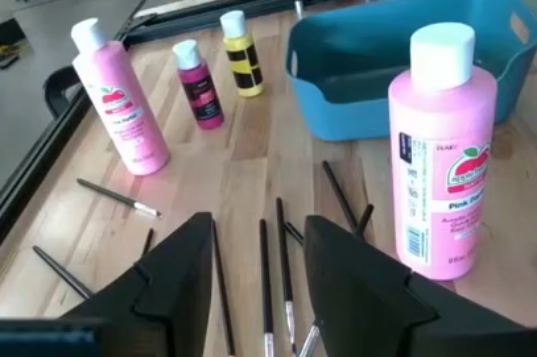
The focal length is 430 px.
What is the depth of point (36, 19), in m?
4.681
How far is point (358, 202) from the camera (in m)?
0.348
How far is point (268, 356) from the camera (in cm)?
26.6
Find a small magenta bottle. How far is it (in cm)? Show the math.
Pixel: (194, 73)
Endpoints: (182, 41), (213, 126)
Span in the image = sqrt((213 - 182)^2 + (126 - 41)^2) = 90 px
True span ≈ 10.1 cm
Distance = focal length * true span / span in the image = 430 * 10.1 / 90 = 48.3 cm
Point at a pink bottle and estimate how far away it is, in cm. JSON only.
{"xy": [443, 92], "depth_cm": 20.5}
